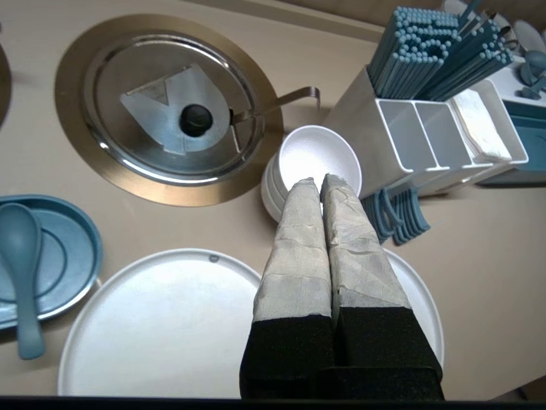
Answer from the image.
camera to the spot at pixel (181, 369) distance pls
approx. 38.8 cm
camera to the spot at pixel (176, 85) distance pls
approx. 52.0 cm
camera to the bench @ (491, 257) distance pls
approx. 64.9 cm
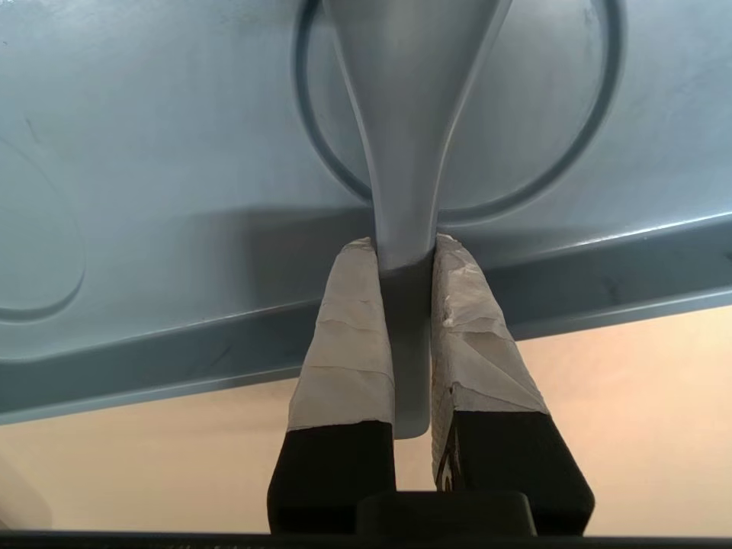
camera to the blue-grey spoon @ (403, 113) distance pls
approx. 10.6 cm
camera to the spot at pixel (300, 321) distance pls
approx. 14.5 cm
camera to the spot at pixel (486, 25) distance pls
approx. 10.1 cm
